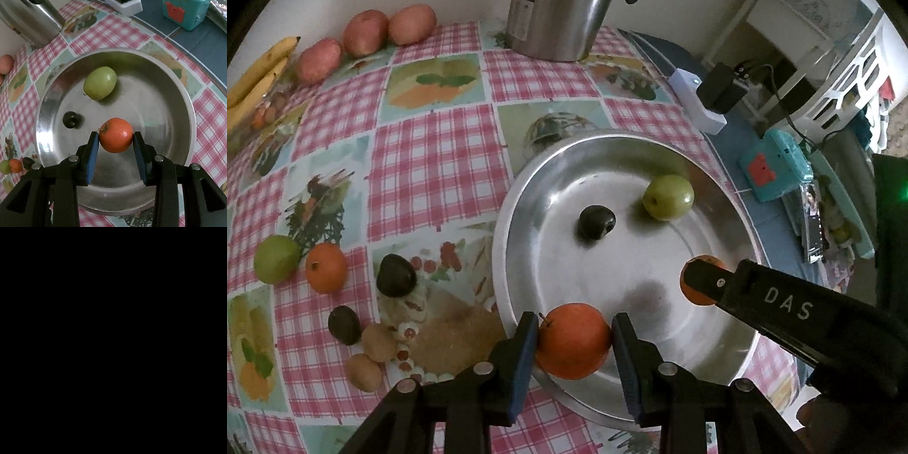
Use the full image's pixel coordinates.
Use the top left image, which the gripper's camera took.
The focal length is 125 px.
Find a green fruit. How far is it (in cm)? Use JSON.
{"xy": [100, 86], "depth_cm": 16.2}
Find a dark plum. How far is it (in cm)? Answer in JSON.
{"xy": [70, 119], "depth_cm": 17.9}
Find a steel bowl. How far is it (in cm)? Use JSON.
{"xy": [186, 106], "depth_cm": 12.3}
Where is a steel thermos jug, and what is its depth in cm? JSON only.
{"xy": [24, 18], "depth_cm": 18.9}
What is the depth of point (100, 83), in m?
0.16
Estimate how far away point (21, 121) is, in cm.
24.3
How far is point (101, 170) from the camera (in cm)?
16.5
